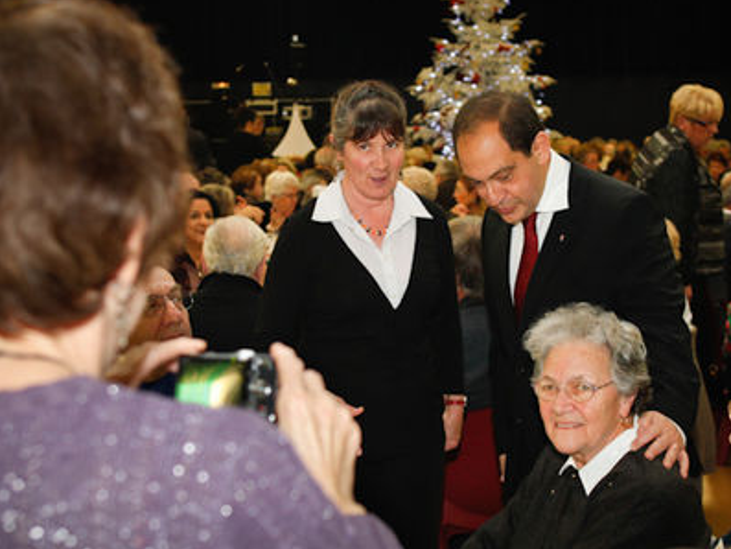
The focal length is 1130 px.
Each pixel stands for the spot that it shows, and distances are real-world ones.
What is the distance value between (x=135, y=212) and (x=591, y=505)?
177 cm

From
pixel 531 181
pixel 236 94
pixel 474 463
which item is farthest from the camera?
pixel 236 94

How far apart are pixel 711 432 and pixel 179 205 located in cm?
333

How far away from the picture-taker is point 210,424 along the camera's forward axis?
0.79m

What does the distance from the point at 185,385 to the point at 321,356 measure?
7.25 ft

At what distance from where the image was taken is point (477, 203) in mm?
6507

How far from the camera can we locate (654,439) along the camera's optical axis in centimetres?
249

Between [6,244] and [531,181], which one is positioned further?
[531,181]

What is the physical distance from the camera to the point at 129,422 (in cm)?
78

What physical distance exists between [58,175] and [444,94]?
10925 millimetres

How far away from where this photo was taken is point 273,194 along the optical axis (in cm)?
652

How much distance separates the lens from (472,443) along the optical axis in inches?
142

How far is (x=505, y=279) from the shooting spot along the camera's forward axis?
3051 millimetres

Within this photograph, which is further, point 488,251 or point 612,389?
point 488,251

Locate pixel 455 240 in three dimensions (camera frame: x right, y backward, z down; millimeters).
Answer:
(332, -4158, -125)

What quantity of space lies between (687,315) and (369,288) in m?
3.25

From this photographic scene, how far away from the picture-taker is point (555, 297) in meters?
2.88

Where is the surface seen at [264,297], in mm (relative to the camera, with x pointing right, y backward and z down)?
(-285, -3195, 65)

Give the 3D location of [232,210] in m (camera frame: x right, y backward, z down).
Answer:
(-0.69, -5.93, -0.33)

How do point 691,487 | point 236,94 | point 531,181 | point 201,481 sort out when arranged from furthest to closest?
point 236,94, point 531,181, point 691,487, point 201,481

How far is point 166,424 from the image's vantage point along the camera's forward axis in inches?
30.9

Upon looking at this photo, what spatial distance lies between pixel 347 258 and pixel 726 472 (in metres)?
3.13

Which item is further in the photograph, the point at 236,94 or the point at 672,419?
the point at 236,94
